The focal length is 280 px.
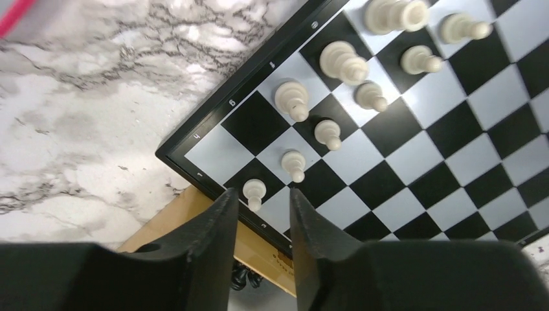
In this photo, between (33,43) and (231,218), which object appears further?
(33,43)

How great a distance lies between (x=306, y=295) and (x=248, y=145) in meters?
0.110

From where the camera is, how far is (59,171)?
7.80 inches

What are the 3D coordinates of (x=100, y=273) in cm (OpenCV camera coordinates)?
(-2.6, 1.7, 4.0)

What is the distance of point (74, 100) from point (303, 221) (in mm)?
170

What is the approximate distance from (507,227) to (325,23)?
23.3 cm

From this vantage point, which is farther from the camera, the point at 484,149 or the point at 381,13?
the point at 484,149

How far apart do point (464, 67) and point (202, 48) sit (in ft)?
0.524

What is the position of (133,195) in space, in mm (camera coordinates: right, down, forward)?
(-109, 28, 213)

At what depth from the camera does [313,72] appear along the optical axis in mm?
163

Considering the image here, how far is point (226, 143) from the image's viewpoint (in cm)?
18.0

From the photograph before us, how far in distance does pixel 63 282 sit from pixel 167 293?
0.087ft

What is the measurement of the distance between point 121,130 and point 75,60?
0.048m

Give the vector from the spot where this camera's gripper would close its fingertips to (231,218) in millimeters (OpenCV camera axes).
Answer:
(-15, 10, -15)

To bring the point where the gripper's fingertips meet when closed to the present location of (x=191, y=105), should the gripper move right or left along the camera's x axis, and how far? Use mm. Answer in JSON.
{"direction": "left", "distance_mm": 49}

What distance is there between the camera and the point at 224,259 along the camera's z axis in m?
0.117

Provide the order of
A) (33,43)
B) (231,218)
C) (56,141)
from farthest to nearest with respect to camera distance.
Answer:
(56,141) > (33,43) > (231,218)

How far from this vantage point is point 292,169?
0.185m

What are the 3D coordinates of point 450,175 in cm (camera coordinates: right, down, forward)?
(12.9, 1.3, 20.7)

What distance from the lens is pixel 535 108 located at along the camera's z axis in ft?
0.611

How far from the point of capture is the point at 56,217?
0.709 feet

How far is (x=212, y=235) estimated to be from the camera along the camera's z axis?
0.094 m

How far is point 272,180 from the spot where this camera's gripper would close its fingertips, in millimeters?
47

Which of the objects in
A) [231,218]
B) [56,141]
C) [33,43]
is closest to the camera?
[231,218]

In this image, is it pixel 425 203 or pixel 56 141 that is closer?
pixel 56 141

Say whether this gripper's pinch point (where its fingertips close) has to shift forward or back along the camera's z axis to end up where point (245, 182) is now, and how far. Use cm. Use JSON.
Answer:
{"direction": "forward", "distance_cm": 4.6}

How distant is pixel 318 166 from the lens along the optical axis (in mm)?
193
